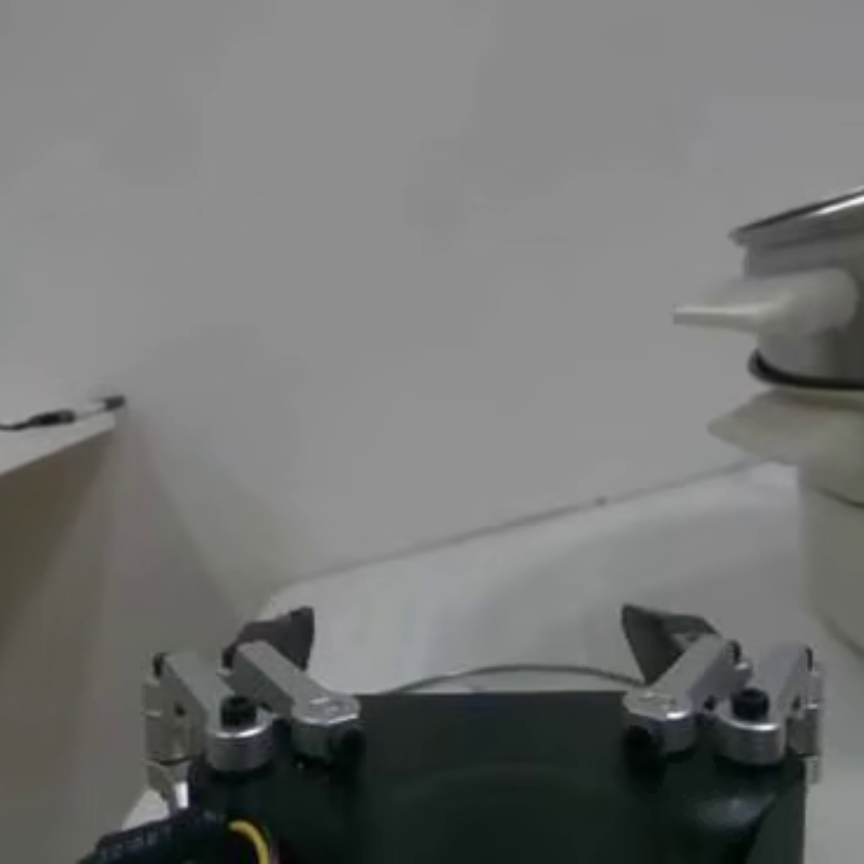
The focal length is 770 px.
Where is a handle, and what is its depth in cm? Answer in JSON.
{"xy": [794, 304], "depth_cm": 31.4}
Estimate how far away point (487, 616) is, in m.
0.56
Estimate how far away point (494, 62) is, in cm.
65.4
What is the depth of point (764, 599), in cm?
47.3
